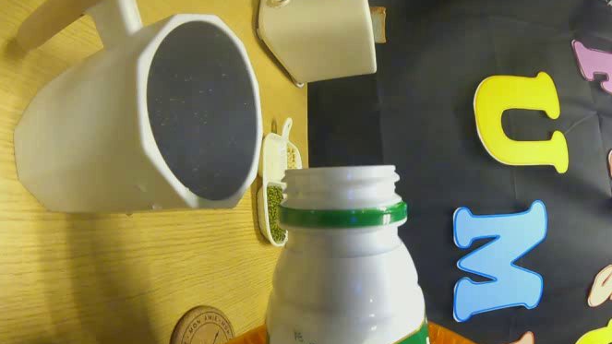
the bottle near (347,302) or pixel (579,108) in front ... the bottle near (347,302)
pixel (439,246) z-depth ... 62.5 cm
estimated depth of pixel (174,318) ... 17.0 cm
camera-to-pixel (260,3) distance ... 37.3 cm
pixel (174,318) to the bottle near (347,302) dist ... 15.8 cm
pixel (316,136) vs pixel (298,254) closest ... pixel (298,254)
